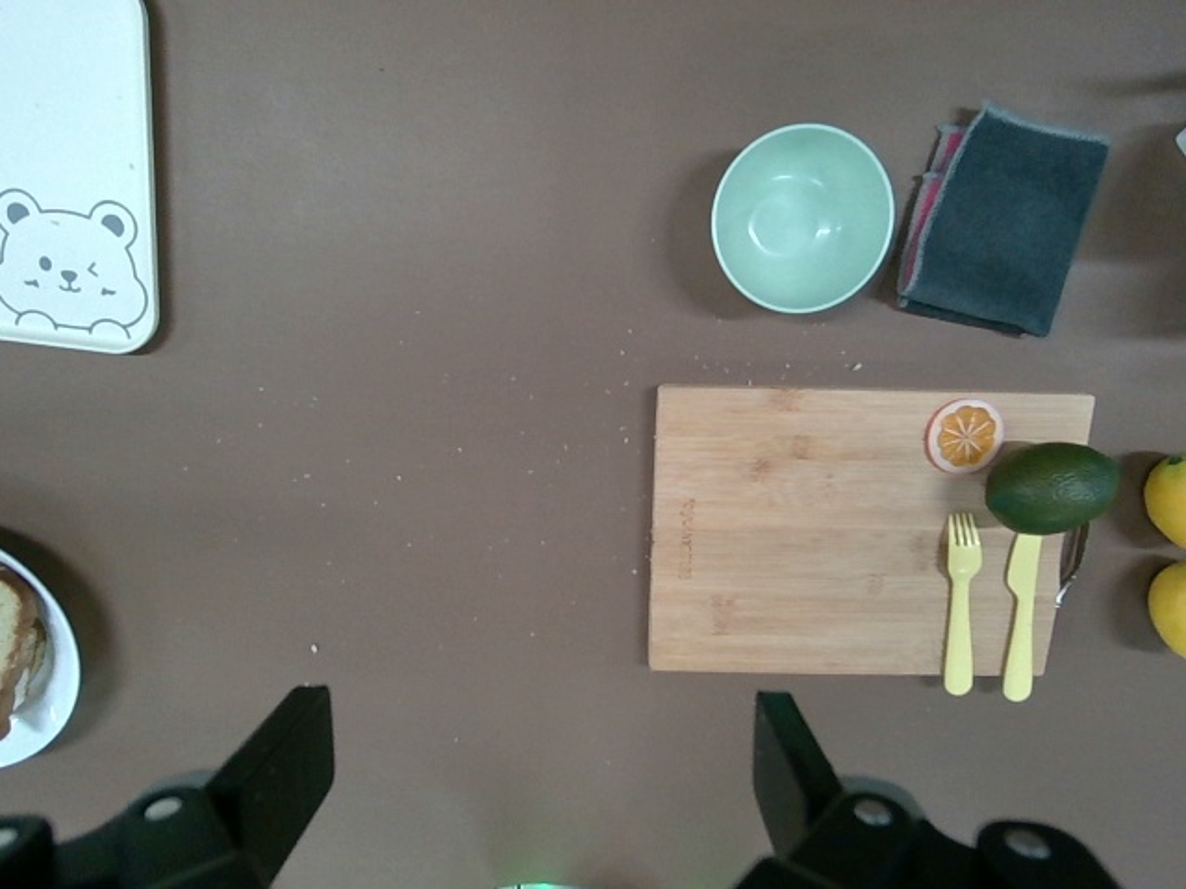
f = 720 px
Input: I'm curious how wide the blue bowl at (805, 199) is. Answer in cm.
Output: 11.6
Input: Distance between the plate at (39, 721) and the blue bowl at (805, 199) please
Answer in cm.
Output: 74.5
